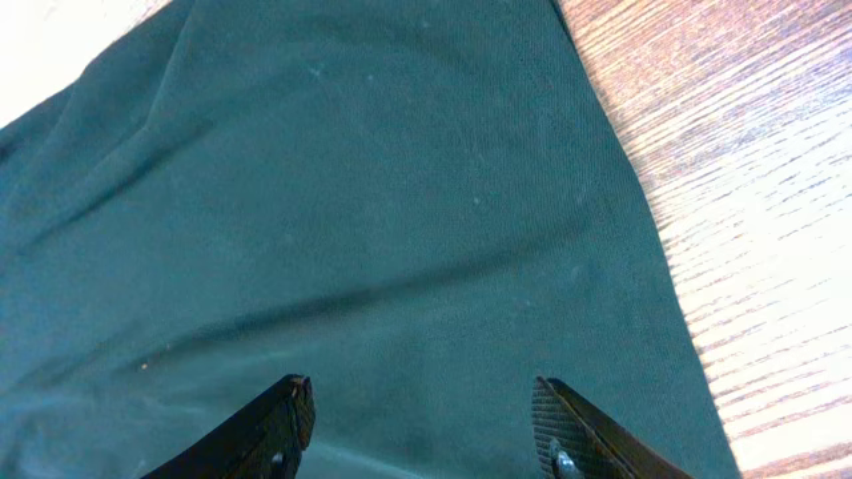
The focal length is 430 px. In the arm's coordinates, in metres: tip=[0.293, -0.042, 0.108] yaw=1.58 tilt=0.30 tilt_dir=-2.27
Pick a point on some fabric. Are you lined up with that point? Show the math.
Fabric: pixel (321, 192)
Going straight down, the gripper lands at: (480, 255)
Error right in the image ≈ -0.082 m
Error up in the image ≈ 0.028 m
Image right, in the arm's axes = (cos(yaw), sin(yaw)) = (cos(1.58), sin(1.58)) = (-0.009, 1.000)
Image up, in the arm's axes = (-sin(yaw), cos(yaw)) = (-1.000, -0.009)
Move = error right * image right + error up * image up = -0.082 * (-0.009, 1.000) + 0.028 * (-1.000, -0.009) = (-0.027, -0.082) m
Target = tip + move = (0.293, -0.042) + (-0.027, -0.082) = (0.266, -0.124) m
Length of the move = sqrt((-0.027)^2 + (-0.082)^2) = 0.086 m
Lined up (within 0.02 m)? 0.086 >= 0.02, so no
